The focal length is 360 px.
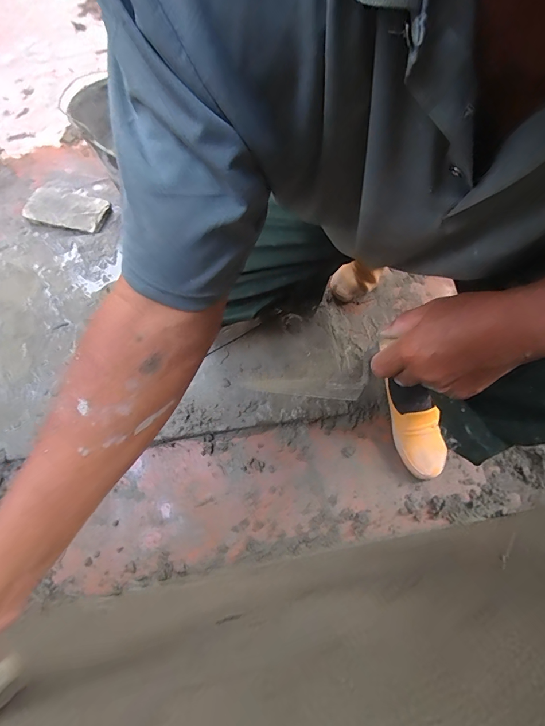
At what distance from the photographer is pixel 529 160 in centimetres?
19.4

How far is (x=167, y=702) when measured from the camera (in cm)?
23.9

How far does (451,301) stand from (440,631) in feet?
0.829

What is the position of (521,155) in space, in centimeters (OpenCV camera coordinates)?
(13.7, -11.4, 19.9)

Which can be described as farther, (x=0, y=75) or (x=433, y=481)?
(x=0, y=75)

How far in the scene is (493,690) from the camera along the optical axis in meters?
0.184

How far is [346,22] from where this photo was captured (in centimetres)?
15.7

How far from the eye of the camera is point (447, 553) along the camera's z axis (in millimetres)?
466

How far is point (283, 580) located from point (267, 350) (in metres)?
0.414

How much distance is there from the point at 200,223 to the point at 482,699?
294 mm

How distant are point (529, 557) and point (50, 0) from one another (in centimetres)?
188.7

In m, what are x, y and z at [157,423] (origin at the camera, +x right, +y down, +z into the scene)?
(-0.095, 0.050, 0.299)

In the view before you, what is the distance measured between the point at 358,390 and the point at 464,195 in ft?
0.666

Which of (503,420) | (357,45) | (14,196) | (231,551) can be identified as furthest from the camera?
(14,196)

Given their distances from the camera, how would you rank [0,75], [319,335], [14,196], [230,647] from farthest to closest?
[0,75]
[14,196]
[319,335]
[230,647]

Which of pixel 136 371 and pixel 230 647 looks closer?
pixel 136 371

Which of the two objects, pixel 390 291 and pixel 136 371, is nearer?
pixel 136 371

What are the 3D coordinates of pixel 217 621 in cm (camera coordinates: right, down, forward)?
(-5.9, 27.7, 38.8)

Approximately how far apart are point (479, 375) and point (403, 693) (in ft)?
0.740

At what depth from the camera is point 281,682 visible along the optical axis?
235 mm

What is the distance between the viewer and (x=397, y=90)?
189 millimetres

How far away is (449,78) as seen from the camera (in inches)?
6.53

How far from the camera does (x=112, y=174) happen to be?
795 millimetres
